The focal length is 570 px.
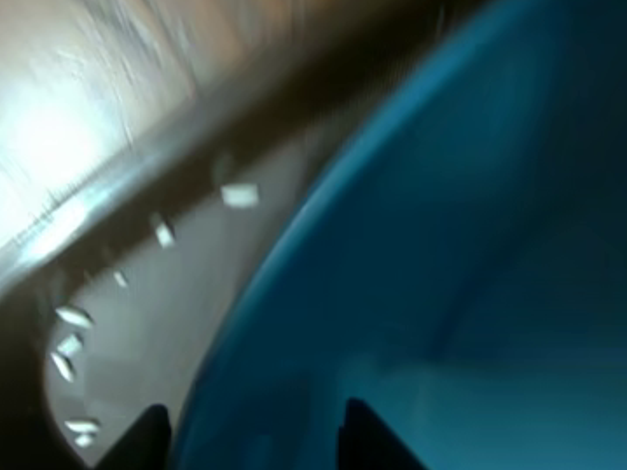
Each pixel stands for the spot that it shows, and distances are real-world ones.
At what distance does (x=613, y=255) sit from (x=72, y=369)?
10.8 cm

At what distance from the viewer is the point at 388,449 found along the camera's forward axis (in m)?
0.076

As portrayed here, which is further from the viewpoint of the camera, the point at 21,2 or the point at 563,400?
the point at 563,400

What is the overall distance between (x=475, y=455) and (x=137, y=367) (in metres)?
0.071

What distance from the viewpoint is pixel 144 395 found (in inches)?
4.76

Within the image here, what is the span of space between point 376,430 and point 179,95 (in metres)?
0.065

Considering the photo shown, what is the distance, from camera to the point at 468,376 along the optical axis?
0.357 ft

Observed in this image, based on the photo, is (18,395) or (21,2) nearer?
(21,2)

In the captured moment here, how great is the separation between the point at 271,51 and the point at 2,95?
50 mm

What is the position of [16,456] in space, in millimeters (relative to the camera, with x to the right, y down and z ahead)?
(-72, 54, 129)

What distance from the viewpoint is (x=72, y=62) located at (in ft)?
0.317

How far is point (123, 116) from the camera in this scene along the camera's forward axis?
0.100 m

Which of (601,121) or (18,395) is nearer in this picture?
(601,121)

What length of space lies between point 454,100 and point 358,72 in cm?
1.8

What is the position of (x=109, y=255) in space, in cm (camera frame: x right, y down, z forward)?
(-4.1, 0.4, 10.9)

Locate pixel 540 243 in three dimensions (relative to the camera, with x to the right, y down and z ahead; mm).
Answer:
(38, 2, 102)

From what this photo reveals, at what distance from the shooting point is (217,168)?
103 millimetres

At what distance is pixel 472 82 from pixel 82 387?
0.323ft

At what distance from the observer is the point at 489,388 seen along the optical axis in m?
0.110

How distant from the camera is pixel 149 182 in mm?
104

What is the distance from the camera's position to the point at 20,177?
104 mm
